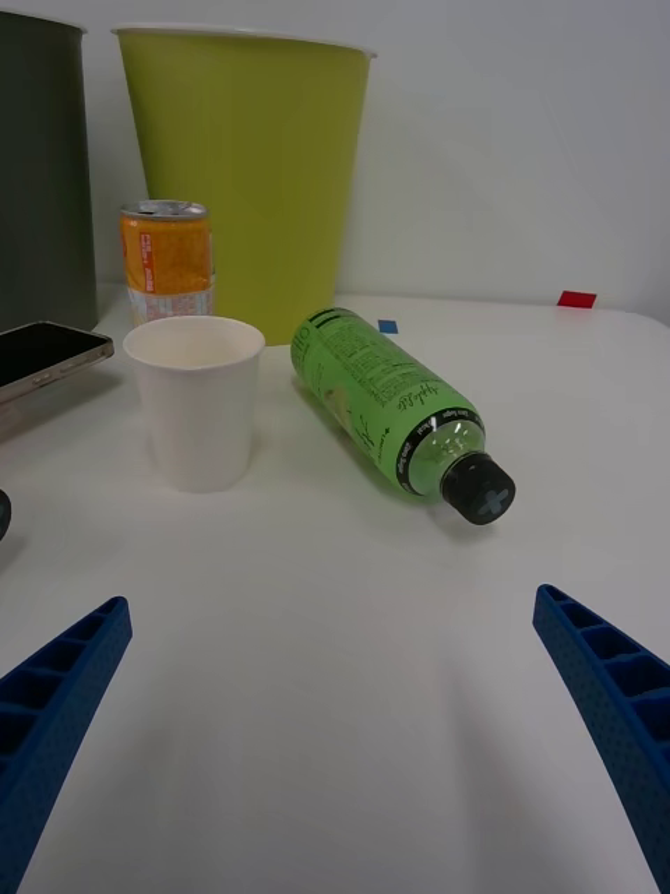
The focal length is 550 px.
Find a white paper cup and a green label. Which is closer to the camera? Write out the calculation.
White paper cup: at (196, 397), depth ≈ 26.8 cm
Green label: at (385, 394), depth ≈ 30.6 cm
Depths: 26.8 < 30.6
Closer to the camera: white paper cup
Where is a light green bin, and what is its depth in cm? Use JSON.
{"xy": [244, 182], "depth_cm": 41.1}
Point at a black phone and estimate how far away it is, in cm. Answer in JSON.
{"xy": [43, 358], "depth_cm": 35.2}
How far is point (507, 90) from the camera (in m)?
0.54
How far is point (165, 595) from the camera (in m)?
0.25
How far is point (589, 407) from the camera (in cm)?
43.9
